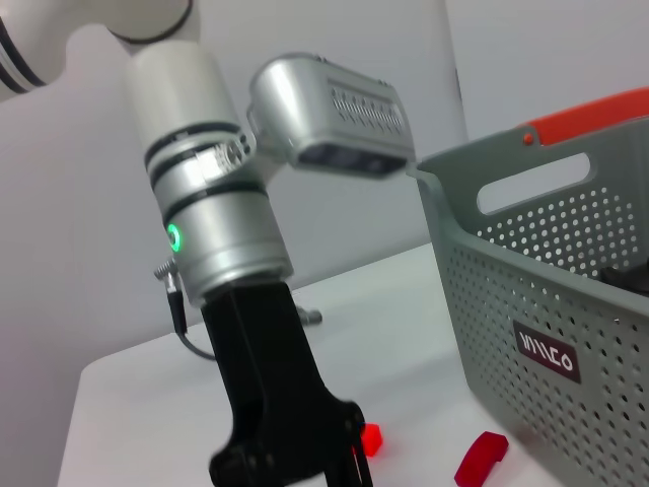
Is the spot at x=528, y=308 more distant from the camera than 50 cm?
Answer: No.
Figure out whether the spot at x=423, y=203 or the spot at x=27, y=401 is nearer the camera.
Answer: spot at x=423, y=203
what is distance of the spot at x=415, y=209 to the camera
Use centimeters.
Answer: 91.5
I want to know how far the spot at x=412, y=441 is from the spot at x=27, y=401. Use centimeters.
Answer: 60.9
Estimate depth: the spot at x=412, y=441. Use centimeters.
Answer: 48.1
